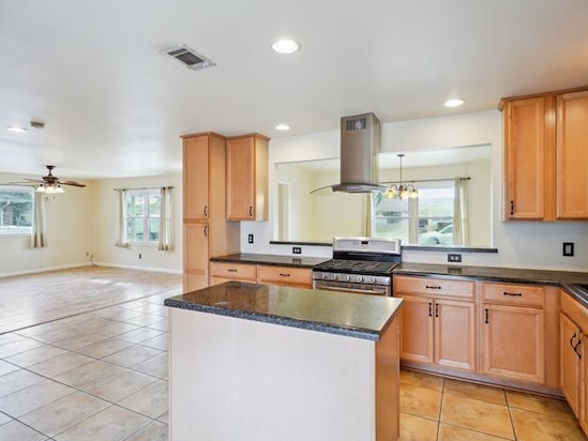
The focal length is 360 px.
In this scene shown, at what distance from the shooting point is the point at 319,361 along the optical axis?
1.64 metres

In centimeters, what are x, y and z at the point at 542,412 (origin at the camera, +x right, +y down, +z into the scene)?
(173, 134, 256)

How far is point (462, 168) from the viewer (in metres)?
6.84

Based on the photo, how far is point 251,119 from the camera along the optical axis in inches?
142

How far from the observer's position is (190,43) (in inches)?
81.6

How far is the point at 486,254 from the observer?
338 cm

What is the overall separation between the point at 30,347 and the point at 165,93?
303 cm

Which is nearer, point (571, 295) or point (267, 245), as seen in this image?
point (571, 295)

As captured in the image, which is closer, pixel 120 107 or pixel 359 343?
pixel 359 343

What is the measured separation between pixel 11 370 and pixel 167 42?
3.19 meters

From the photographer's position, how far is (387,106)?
3.22 m

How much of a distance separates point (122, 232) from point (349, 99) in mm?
7750

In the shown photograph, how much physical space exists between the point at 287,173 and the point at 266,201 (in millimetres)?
2629

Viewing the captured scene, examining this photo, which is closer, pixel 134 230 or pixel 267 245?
pixel 267 245

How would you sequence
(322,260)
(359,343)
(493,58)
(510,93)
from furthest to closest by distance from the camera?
(322,260), (510,93), (493,58), (359,343)

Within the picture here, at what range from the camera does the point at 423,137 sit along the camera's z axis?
361cm

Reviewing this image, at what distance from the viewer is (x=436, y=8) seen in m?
1.75

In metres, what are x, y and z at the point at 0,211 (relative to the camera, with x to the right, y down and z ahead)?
(-6.28, -0.19, 7.71)

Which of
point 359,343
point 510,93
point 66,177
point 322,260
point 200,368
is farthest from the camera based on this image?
point 66,177

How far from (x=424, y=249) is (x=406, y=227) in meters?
3.79

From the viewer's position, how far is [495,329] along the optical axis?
2.87 meters

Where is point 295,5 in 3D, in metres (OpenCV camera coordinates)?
(0.00, -1.02, 1.72)

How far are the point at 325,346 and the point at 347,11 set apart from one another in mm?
1598
